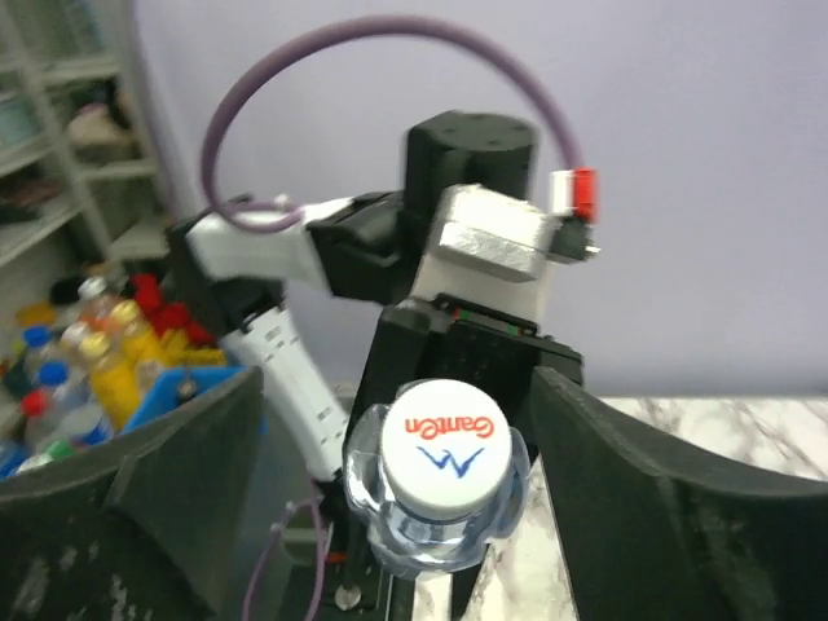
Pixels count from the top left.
left or right to line up w/ the white cap at (446, 436)? -> right
